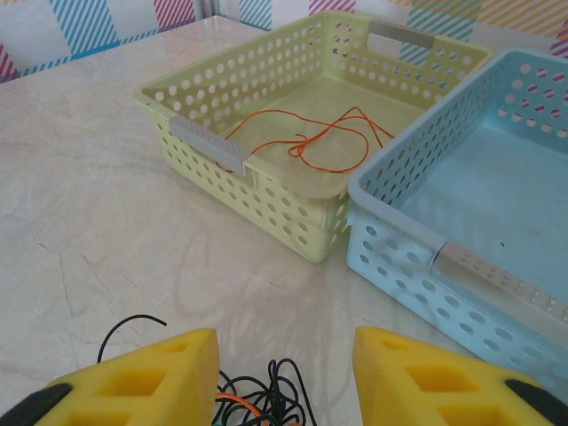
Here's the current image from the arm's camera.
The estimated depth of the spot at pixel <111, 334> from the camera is 23 centimetres.
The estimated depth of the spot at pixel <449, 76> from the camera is 38 centimetres.
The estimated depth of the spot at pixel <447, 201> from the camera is 31 centimetres.
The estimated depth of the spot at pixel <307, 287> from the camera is 25 centimetres.
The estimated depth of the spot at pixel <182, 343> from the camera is 8 centimetres.
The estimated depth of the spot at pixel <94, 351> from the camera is 22 centimetres.
